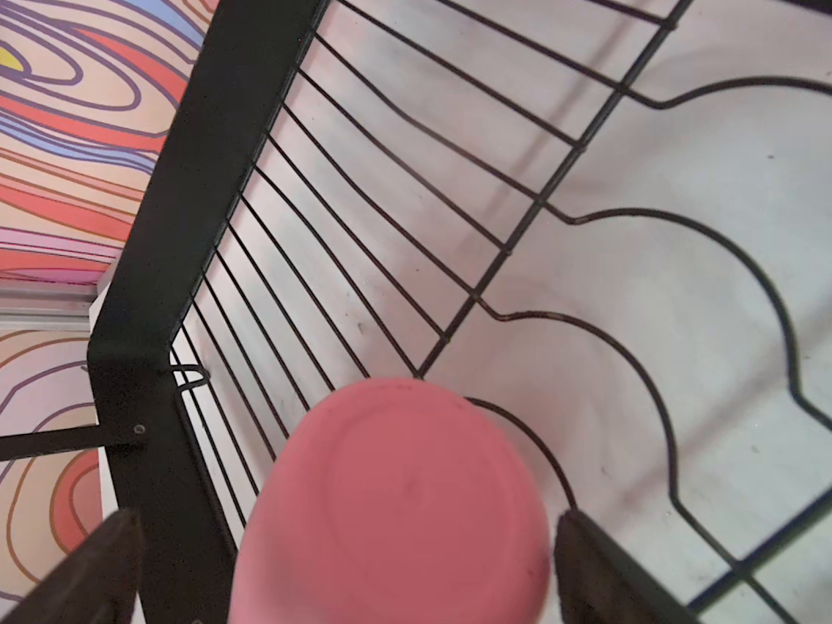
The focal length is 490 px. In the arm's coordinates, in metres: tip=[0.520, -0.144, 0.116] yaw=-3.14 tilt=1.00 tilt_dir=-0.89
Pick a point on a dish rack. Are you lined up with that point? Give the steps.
Dish rack: at (495, 180)
Going straight down, the gripper lands at: (522, 491)
Error right in the image ≈ 0.002 m
Error up in the image ≈ 0.091 m
Image right, in the arm's axes = (cos(yaw), sin(yaw)) = (cos(-3.14), sin(-3.14)) = (-1.000, -0.002)
Image up, in the arm's axes = (-sin(yaw), cos(yaw)) = (0.002, -1.000)
Move = error right × image right + error up × image up = 0.002 × (-1.000, -0.002) + 0.091 × (0.002, -1.000) = (-0.002, -0.091) m
Goal = tip + move = (0.520, -0.144) + (-0.002, -0.091) = (0.518, -0.235) m
Length of the move = √((-0.002)² + (-0.091)²) = 0.091 m
Lined up (within 0.02 m)? 0.091 ≥ 0.02, so no
